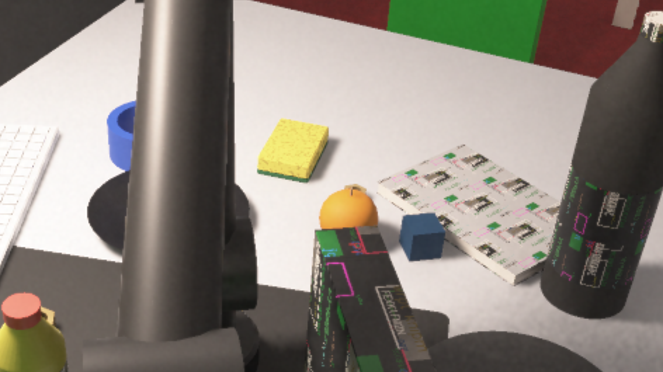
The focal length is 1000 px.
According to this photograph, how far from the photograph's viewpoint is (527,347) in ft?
3.20

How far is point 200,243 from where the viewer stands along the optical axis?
61.3cm

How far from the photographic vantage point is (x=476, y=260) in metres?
1.11

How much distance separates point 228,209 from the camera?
2.761ft

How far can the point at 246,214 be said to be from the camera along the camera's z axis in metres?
1.12

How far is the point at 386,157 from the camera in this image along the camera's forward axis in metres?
1.27

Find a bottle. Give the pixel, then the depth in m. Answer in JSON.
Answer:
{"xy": [617, 174], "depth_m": 0.949}

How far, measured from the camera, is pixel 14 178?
1.15m

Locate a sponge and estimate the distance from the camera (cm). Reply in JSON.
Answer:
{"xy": [292, 150], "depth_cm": 122.5}

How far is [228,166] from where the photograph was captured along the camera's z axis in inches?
32.53
